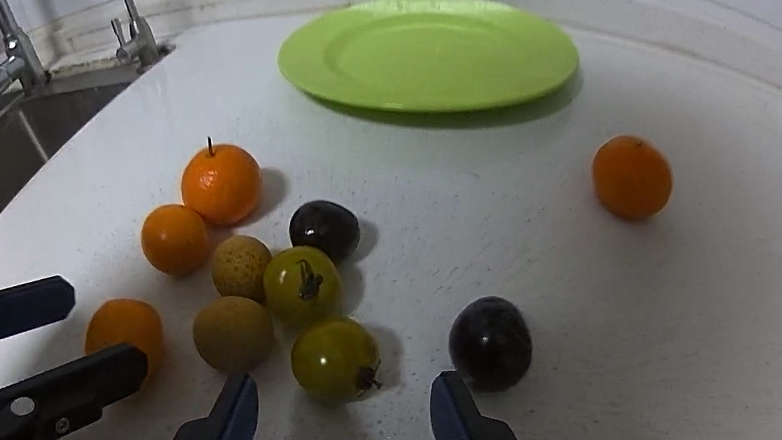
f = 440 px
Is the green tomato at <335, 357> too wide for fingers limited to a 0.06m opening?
No
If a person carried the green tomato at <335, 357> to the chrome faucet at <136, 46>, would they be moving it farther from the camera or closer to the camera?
farther
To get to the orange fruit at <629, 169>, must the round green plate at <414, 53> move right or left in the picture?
right
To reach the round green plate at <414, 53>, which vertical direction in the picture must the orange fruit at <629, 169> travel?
up
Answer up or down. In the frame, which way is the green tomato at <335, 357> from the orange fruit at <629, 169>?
down
